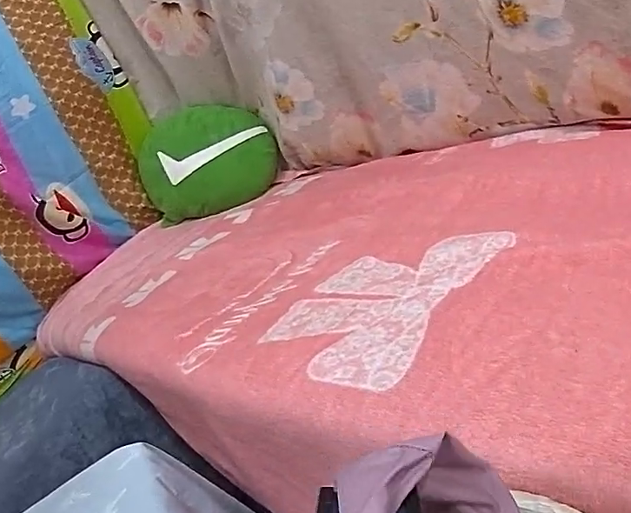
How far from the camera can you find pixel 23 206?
43.24 inches

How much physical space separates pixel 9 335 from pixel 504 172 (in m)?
1.060

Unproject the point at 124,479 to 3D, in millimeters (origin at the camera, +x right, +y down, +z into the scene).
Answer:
(-221, 240, 545)

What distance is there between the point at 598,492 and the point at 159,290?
81.0 cm

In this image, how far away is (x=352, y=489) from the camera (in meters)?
0.112

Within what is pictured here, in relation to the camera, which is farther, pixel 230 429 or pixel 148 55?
pixel 148 55

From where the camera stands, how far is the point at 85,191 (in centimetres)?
122.6

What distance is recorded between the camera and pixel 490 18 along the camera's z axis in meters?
0.802

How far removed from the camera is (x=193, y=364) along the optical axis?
621mm

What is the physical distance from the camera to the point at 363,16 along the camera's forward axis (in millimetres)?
947

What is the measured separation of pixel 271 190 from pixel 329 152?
6.87 inches

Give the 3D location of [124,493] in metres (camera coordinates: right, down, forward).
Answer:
(-0.213, 0.245, 0.519)

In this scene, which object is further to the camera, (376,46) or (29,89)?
(29,89)

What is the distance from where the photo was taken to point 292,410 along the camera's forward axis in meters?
0.473

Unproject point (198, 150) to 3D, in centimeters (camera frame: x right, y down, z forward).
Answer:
(-28.7, -26.8, 130.2)

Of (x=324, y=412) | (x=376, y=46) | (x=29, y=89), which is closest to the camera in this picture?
(x=324, y=412)

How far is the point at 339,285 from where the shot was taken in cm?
64.3

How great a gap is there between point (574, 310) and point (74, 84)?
122.3 cm

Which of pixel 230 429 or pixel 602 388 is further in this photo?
pixel 230 429

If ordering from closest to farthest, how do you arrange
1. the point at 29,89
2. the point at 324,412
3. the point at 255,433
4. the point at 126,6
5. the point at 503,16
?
the point at 324,412
the point at 255,433
the point at 503,16
the point at 29,89
the point at 126,6

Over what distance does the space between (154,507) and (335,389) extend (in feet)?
0.732

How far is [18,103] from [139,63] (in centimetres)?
33.5

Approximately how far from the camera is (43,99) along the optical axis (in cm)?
113.7
